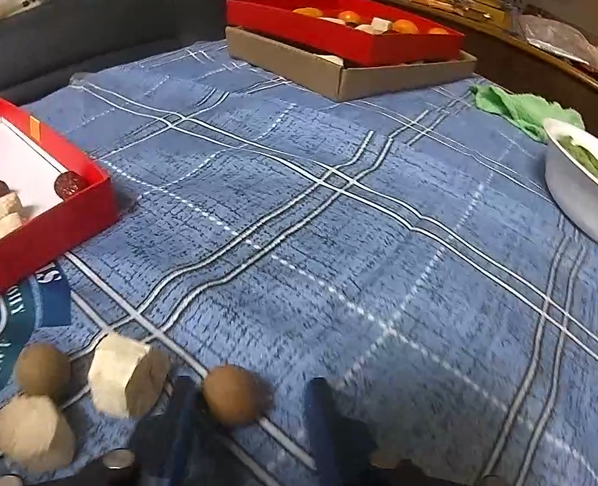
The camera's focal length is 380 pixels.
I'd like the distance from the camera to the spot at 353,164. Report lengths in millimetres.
approx. 258 millimetres

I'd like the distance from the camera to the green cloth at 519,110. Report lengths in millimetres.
approx. 393 millimetres

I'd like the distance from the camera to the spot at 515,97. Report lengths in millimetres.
approx. 406 millimetres

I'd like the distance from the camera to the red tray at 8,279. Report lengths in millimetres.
approx. 150 millimetres

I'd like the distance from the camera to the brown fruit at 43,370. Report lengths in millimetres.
approx. 108 millimetres

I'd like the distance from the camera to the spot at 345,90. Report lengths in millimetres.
approx. 349 millimetres

